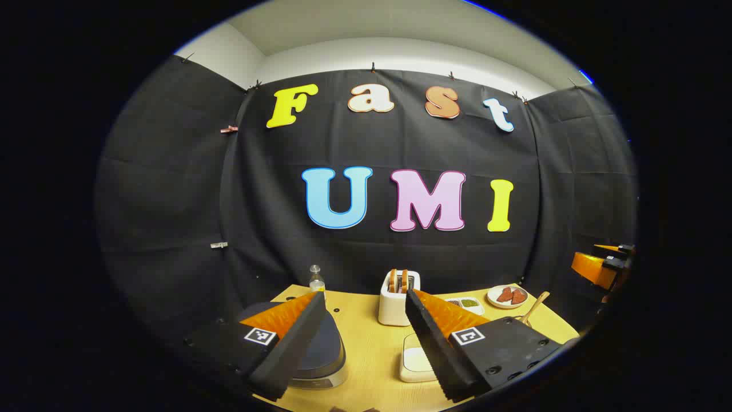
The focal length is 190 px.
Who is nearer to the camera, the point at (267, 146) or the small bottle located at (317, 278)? The small bottle located at (317, 278).
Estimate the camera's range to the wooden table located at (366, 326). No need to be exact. 20 inches.
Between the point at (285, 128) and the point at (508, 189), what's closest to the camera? The point at (508, 189).
